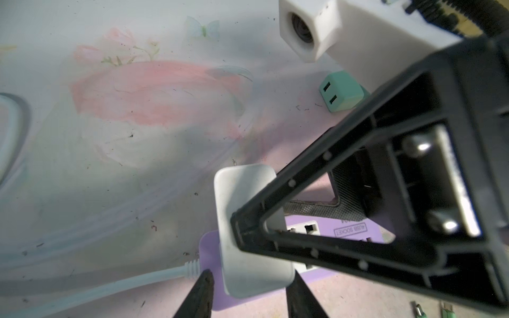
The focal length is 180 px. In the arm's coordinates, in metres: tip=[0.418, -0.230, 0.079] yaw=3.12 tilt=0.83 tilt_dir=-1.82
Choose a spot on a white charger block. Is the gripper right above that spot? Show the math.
White charger block: at (255, 274)
Going straight down, the gripper lands at: (230, 258)
Offset right in the image: about -0.001 m
Offset up in the image: about 0.001 m
Image right, in the arm's axes = (cos(yaw), sin(yaw)) = (cos(3.12), sin(3.12)) = (-1.000, 0.022)
Image up, in the arm's axes = (-sin(yaw), cos(yaw)) = (-0.022, -1.000)
Move = offset right * image right + offset up * image up = -0.001 * (-1.000, 0.022) + 0.001 * (-0.022, -1.000) = (0.001, -0.001) m
New position = tip + move = (0.418, -0.230) + (0.001, -0.001) = (0.419, -0.231) m
Length of the move = sqrt(0.001^2 + (-0.001)^2) = 0.001 m
Lined up (within 0.02 m)? 0.001 < 0.02, so yes
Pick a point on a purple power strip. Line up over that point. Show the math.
Purple power strip: at (211, 256)
Going straight down, the gripper lands at: (230, 258)
Offset right in the image: about -0.018 m
Offset up in the image: about 0.005 m
Image right, in the arm's axes = (cos(yaw), sin(yaw)) = (cos(3.12), sin(3.12)) = (-1.000, 0.022)
Image up, in the arm's axes = (-sin(yaw), cos(yaw)) = (-0.022, -1.000)
Move = offset right * image right + offset up * image up = -0.018 * (-1.000, 0.022) + 0.005 * (-0.022, -1.000) = (0.018, -0.005) m
New position = tip + move = (0.418, -0.230) + (0.018, -0.005) = (0.436, -0.235) m
Length of the move = sqrt(0.018^2 + (-0.005)^2) = 0.019 m
Lined up before the move (within 0.02 m)? 0.019 < 0.02, so yes
